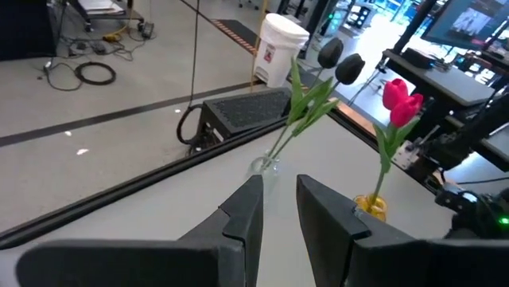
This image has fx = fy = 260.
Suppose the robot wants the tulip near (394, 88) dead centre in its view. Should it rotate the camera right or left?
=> right
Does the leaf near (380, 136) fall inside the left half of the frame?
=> no
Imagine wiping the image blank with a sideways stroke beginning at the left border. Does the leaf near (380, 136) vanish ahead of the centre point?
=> no
